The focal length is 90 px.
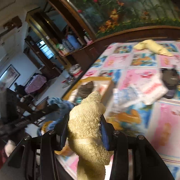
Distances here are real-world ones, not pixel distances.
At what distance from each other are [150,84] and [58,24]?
11.745 feet

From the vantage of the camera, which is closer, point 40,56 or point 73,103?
point 73,103

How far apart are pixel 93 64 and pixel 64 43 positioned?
4.985 ft

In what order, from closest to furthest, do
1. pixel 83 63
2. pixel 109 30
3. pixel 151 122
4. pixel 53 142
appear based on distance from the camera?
pixel 53 142 → pixel 151 122 → pixel 109 30 → pixel 83 63

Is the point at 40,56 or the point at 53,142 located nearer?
the point at 53,142

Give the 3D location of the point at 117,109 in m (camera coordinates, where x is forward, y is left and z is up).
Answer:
(0.238, -0.081, -0.057)

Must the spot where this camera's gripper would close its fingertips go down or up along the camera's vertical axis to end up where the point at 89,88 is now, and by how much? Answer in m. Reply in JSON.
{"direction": "up", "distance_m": 0.049}

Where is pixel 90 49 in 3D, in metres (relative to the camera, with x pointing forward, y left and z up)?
(1.472, -0.023, 0.744)

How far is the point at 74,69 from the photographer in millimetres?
2017

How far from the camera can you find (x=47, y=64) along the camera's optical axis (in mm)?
3306

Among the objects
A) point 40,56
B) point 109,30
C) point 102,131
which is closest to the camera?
point 102,131

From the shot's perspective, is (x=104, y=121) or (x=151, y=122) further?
(x=151, y=122)

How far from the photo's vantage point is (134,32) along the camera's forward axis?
0.866m

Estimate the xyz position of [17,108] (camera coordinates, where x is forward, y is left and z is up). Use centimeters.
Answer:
(17.1, 20.3, -4.9)

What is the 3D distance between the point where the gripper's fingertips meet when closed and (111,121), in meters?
0.125

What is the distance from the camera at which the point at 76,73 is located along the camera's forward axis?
2.023 meters

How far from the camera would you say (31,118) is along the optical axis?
0.427 feet

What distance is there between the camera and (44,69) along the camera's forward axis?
3.729 metres

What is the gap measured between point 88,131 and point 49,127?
0.863 ft

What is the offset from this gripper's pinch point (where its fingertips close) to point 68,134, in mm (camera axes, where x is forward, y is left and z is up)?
(-38, 17, -10)

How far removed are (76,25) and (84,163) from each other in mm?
1827

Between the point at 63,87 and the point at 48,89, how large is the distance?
1.275 meters

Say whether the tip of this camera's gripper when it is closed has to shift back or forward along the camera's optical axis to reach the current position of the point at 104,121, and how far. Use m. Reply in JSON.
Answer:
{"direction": "back", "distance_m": 0.032}

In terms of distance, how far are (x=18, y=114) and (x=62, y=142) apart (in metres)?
0.201

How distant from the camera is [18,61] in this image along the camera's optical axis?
3415mm

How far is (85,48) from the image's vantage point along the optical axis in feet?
4.728

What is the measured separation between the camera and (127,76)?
31.0 centimetres
